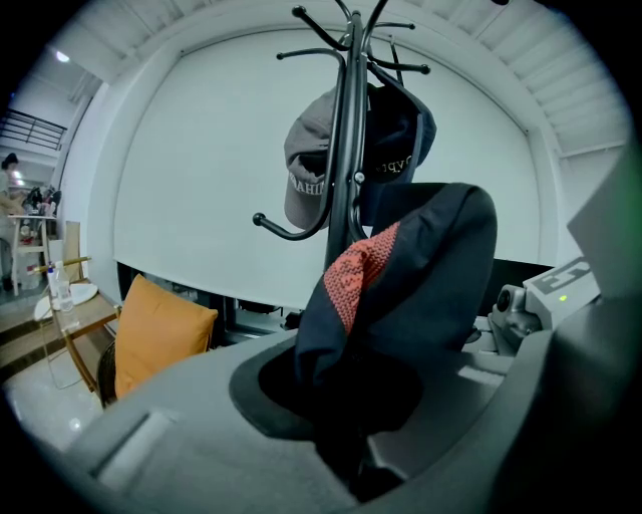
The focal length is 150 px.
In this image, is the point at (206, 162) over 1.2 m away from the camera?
no
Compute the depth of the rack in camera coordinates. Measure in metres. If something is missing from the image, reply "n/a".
0.155 m
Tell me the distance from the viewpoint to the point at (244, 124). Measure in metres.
0.500 m
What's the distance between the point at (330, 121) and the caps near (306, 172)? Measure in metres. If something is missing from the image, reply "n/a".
0.088 m
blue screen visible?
no
